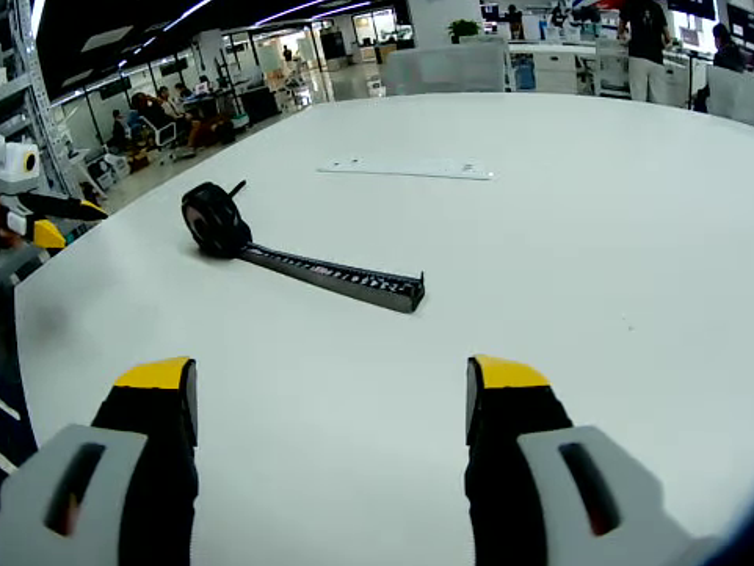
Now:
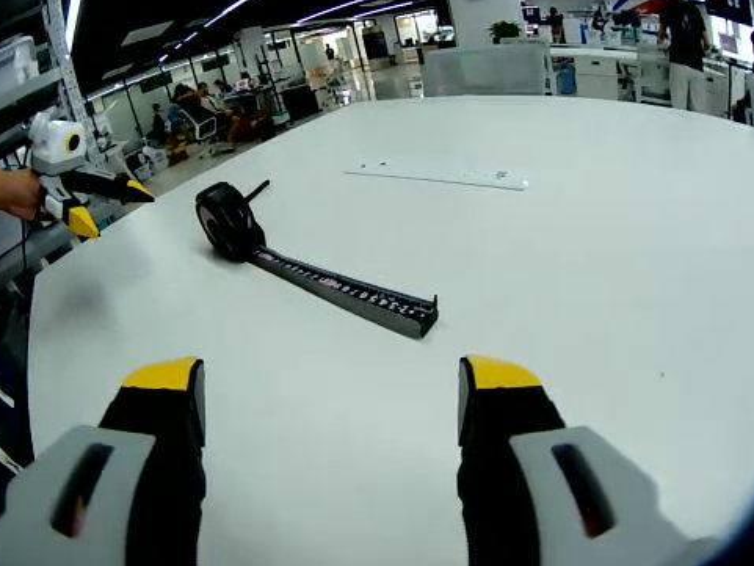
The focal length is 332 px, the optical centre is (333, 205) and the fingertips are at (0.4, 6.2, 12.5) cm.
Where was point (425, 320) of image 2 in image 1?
[414, 295]
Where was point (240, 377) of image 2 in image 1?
[234, 373]
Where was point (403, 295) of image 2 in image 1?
[392, 275]
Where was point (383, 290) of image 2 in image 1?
[373, 273]
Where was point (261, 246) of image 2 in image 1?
[248, 242]
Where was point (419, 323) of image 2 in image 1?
[409, 299]
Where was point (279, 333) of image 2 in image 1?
[277, 320]
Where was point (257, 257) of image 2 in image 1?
[246, 253]
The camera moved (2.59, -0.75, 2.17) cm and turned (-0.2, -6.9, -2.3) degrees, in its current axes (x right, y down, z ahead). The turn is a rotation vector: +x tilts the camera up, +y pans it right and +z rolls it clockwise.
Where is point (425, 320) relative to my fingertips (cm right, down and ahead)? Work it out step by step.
Match in image 1: (414, 295)
Lens distortion: too large to triangulate
Depth ~ 21.9 cm
Right of the camera ~ 6.5 cm
Down from the camera ~ 8.2 cm
From the fingertips = (right, down, depth) - fingertips = (6.5, 8.2, 21.9) - (0.4, 6.2, 12.5) = (6.1, 2.0, 9.4) cm
Between the fingers? no
